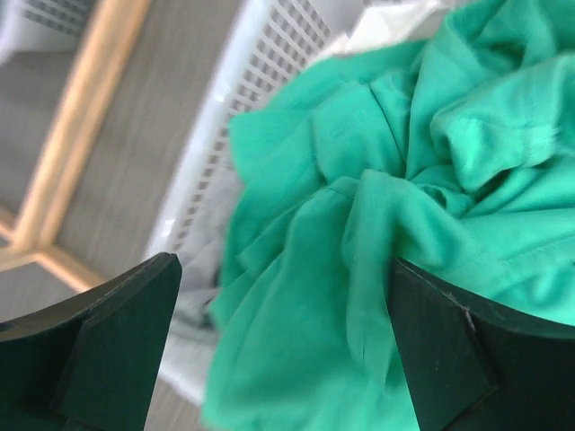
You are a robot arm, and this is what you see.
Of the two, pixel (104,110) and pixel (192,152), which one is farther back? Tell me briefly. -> Farther: pixel (104,110)
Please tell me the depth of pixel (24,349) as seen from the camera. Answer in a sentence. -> Pixel (24,349) sits about 2.4 inches away.
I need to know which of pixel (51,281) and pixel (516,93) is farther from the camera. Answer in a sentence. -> It would be pixel (51,281).
